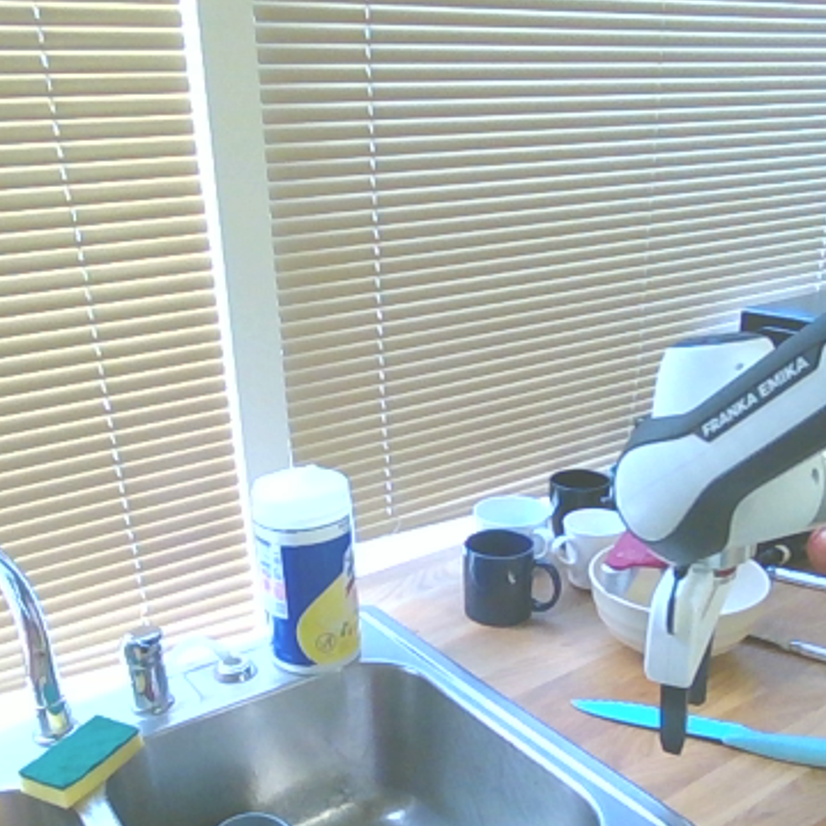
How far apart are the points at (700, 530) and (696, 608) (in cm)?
13.0
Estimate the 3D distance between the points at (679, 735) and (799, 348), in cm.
39.7
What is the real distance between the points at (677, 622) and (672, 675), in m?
0.044
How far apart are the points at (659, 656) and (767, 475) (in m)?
0.220
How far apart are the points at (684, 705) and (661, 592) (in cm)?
11.9
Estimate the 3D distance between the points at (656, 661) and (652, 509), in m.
0.166
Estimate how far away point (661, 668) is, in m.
0.704
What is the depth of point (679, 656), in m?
0.694
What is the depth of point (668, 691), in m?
0.755
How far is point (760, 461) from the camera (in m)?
0.519
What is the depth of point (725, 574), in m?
0.735
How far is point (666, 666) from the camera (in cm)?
70.1
